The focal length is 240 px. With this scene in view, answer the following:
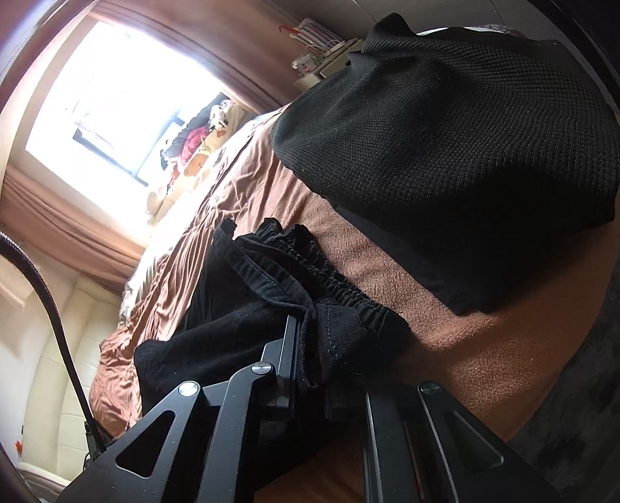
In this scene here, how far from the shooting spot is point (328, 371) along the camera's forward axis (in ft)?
0.259

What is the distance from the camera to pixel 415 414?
2.31 inches

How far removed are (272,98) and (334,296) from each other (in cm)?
164.5

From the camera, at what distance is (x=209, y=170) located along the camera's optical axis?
4.160 feet

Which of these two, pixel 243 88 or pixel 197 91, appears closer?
pixel 243 88

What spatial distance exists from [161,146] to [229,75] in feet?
4.084

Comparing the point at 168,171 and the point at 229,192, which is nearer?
the point at 229,192

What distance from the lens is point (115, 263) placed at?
1502 mm

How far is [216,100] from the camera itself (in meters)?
1.425

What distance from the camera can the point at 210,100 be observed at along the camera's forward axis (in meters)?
1.466

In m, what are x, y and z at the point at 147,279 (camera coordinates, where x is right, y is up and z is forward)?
(-0.829, -0.066, 1.087)

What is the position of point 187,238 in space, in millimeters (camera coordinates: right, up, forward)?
(-407, 98, 764)

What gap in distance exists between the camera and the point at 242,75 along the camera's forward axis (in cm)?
118.4

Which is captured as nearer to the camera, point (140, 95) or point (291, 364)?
point (291, 364)

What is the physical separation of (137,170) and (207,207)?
6.575ft

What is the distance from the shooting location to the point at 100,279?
1.508 meters
